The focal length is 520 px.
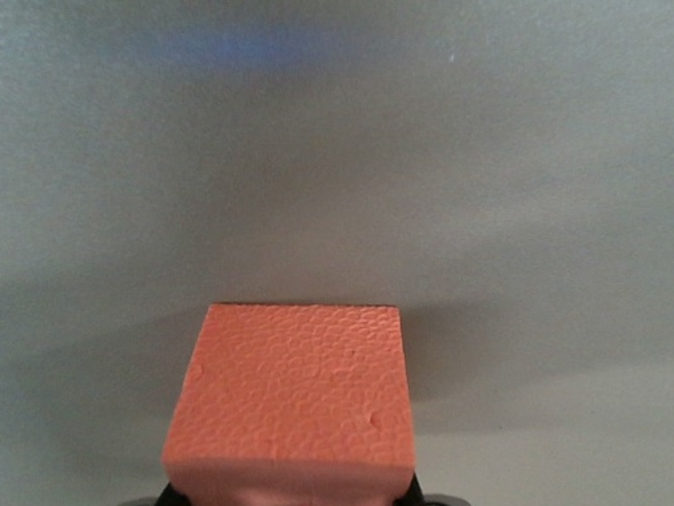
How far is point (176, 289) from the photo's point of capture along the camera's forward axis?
0.524 ft

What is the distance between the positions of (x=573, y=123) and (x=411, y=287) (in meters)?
0.063

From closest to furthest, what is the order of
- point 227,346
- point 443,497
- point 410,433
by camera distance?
point 410,433 → point 227,346 → point 443,497

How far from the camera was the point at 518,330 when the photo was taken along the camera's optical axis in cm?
16.6

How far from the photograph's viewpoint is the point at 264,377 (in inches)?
5.35

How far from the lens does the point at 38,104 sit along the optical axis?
13.2cm

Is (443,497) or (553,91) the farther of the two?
(443,497)

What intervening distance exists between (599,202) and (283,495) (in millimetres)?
114

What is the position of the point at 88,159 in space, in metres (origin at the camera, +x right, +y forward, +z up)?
(-0.067, 0.139, 0.025)

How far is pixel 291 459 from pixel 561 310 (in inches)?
3.83

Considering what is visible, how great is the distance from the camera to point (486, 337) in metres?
0.167

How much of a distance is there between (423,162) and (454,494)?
14.6cm

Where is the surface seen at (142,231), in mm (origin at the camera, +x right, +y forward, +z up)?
(-57, 150, 6)

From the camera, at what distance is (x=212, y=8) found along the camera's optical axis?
0.120 meters

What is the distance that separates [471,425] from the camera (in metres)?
0.188

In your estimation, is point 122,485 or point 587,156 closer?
point 587,156

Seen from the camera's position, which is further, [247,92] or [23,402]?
[23,402]

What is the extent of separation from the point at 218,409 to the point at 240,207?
55 mm

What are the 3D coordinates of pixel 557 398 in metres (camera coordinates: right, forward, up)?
(0.078, 0.181, -0.052)

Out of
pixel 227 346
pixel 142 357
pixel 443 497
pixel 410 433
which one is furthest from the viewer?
pixel 443 497

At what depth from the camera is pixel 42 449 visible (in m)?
0.199

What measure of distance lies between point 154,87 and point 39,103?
3.1 cm

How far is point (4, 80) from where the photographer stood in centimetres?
12.9
